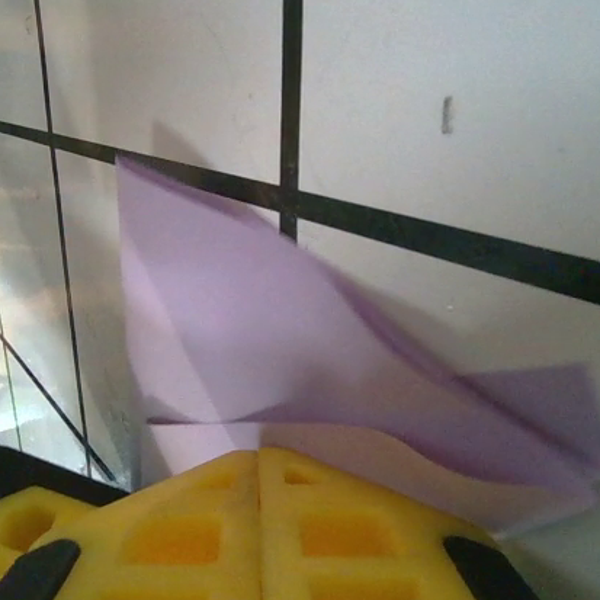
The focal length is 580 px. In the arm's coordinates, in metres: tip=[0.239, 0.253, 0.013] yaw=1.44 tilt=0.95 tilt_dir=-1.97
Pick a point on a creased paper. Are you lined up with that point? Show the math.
Creased paper: at (263, 320)
Going straight down, the gripper lands at: (288, 465)
Gap right in the image ~ -0.004 m
Gap up in the image ~ 0.025 m
Image right, in the arm's axes = (cos(yaw), sin(yaw)) = (cos(1.44), sin(1.44)) = (0.130, 0.991)
Image up, in the arm's axes = (-sin(yaw), cos(yaw)) = (-0.991, 0.130)
Move = gap right * image right + gap up * image up = -0.004 * (0.130, 0.991) + 0.025 * (-0.991, 0.130) = (-0.025, -0.001) m
Goal = tip + move = (0.239, 0.253) + (-0.025, -0.001) = (0.214, 0.252) m
Distance to move = sqrt((-0.025)**2 + (-0.001)**2) = 0.025 m
Lined up (within 0.02 m)? 0.025 >= 0.02, so no
